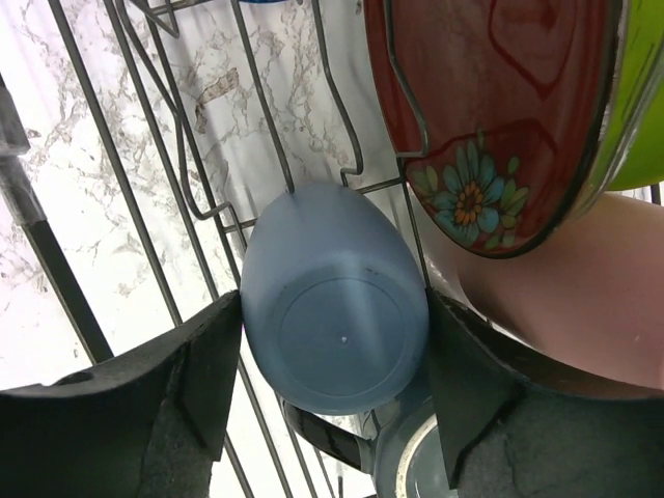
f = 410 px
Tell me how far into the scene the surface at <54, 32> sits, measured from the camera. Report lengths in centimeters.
around 20.9 centimeters
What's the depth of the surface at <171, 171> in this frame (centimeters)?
around 22.8 centimeters
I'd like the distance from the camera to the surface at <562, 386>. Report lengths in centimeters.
around 6.4 centimeters
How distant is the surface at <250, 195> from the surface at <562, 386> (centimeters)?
around 19.8 centimeters
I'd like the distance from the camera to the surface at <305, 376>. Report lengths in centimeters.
around 11.9 centimeters
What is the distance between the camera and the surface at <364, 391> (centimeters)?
around 12.1 centimeters
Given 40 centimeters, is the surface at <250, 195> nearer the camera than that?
yes
